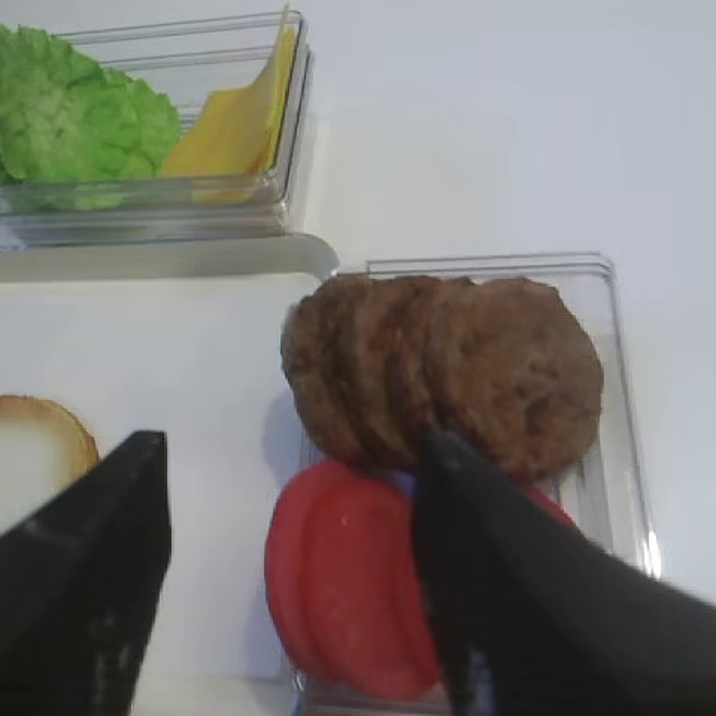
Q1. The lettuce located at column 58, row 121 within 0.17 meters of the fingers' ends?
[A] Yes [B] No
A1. [B]

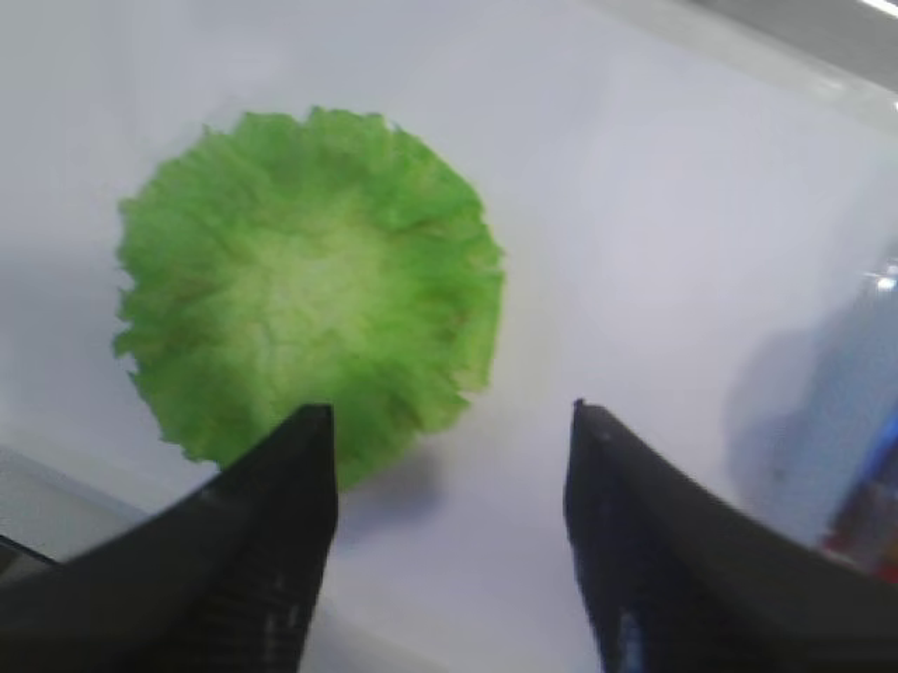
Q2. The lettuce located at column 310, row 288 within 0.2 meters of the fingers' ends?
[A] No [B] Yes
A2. [B]

